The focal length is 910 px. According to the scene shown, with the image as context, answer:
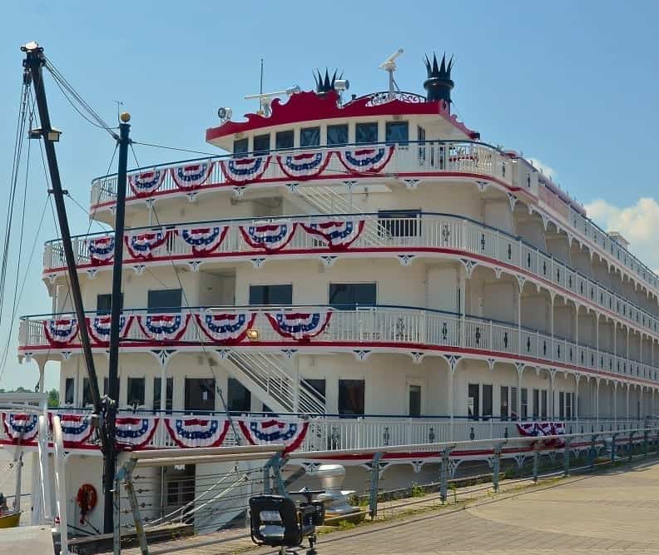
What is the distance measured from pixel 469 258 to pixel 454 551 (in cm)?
1564

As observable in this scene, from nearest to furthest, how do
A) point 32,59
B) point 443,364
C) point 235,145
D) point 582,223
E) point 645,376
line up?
point 32,59, point 443,364, point 235,145, point 582,223, point 645,376

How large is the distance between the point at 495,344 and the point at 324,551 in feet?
57.0

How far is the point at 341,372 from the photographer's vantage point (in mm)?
25384

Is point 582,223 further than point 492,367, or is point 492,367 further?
point 582,223

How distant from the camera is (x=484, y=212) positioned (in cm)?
3012

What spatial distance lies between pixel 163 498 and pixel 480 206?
569 inches

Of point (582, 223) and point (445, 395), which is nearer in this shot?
point (445, 395)

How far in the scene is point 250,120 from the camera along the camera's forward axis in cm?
3112

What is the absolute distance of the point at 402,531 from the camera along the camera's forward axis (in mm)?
12506

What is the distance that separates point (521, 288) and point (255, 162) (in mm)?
9193

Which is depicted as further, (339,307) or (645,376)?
(645,376)

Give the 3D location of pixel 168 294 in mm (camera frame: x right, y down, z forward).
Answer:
(-5230, 570, 29587)

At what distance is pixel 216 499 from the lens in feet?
38.8

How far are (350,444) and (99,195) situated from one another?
1422cm

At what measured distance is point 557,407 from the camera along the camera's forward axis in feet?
120

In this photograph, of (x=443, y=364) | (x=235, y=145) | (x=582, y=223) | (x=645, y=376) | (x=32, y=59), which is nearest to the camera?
(x=32, y=59)

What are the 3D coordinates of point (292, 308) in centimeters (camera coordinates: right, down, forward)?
(-102, 85, 2520)

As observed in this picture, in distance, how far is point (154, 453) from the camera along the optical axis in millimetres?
9434

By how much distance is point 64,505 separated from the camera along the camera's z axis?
372 inches

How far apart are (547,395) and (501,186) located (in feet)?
32.3

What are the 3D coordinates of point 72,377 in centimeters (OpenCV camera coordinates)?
(-865, 336, 3057)

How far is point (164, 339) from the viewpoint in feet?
85.7
